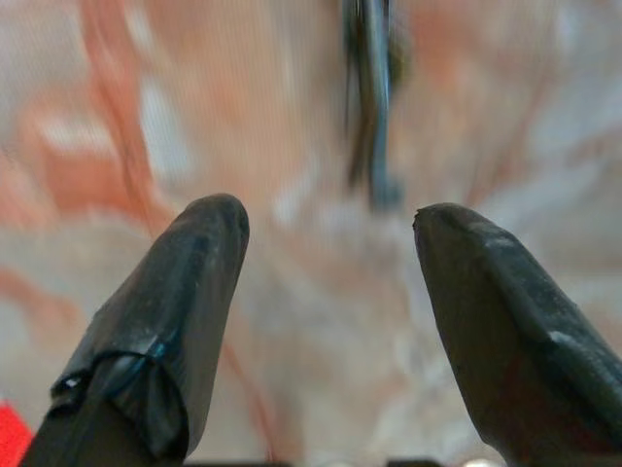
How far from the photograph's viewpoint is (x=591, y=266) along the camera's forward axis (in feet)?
0.55

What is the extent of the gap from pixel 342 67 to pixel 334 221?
0.06 metres

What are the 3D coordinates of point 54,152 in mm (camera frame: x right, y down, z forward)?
(-93, -28, 144)

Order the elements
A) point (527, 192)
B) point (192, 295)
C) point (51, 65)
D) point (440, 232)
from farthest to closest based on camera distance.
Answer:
point (527, 192), point (51, 65), point (440, 232), point (192, 295)

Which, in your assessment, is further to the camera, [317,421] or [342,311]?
[317,421]

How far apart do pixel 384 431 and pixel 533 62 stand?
0.670 ft

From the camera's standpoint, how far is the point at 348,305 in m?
0.18

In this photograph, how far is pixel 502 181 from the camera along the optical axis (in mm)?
149

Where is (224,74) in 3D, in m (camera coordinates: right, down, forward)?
(-0.028, -0.052, 0.131)

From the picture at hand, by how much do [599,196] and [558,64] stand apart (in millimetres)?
56

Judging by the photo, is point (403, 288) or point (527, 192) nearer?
point (527, 192)

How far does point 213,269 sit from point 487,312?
0.05m

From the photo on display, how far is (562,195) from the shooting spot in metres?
0.15

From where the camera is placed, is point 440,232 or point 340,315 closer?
point 440,232

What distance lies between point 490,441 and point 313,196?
104mm

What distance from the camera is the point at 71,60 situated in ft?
0.42

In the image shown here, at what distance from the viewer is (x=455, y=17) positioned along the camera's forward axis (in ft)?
0.39

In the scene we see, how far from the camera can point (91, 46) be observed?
12.7 cm

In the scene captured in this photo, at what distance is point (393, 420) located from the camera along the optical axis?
227 millimetres

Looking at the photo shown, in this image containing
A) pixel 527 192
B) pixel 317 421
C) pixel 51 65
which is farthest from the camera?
pixel 317 421

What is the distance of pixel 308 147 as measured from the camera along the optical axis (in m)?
0.14

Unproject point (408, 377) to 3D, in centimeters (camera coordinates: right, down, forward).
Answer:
(5.3, 7.9, 20.9)

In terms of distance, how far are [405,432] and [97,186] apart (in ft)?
0.69
